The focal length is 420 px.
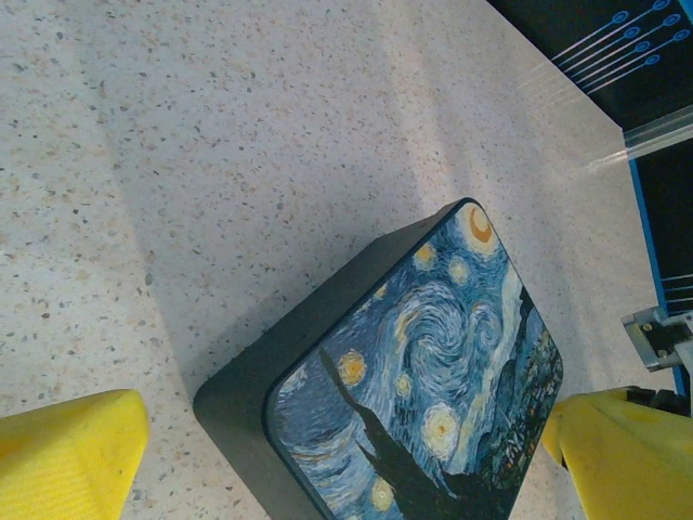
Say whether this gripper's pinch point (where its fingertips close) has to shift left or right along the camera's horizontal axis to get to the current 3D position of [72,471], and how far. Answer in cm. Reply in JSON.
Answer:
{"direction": "left", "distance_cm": 4.8}

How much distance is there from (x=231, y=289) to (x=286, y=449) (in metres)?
0.101

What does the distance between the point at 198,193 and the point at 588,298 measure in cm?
44.9

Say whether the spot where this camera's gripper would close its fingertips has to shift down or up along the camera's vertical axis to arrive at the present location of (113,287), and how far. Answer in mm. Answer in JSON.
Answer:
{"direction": "up", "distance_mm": 22}

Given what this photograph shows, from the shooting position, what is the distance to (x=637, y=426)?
73 mm

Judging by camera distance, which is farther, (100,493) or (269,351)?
(269,351)

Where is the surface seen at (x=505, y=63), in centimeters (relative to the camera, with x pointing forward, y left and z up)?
(49.3, -18.7, 23.1)

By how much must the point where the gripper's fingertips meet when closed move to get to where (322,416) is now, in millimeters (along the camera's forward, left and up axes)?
(53, 10, -20)

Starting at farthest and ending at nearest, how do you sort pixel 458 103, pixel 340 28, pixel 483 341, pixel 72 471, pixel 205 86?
pixel 458 103 → pixel 340 28 → pixel 205 86 → pixel 483 341 → pixel 72 471

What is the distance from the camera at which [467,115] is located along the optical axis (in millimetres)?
408

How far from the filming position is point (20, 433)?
0.071 m

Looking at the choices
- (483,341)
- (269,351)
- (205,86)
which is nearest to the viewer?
(269,351)

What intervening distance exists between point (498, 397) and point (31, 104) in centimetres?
25.4

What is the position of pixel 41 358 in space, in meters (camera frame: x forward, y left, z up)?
(0.162, 0.118, -0.038)

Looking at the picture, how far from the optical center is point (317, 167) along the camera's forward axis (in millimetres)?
273

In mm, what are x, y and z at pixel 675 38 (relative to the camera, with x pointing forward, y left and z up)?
(569, -447, 300)

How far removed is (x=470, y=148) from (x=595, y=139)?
1.160 ft

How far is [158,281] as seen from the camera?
0.641 feet

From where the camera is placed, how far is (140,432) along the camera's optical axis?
92mm

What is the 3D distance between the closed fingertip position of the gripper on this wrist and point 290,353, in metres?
0.067

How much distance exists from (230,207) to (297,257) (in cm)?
4.7

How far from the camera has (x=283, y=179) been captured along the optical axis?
25.3cm

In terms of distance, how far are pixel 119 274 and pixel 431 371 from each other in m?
0.144

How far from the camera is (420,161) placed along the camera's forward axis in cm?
34.2

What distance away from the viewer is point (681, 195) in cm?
70.1

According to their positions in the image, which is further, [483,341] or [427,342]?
[483,341]

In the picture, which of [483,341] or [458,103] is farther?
[458,103]
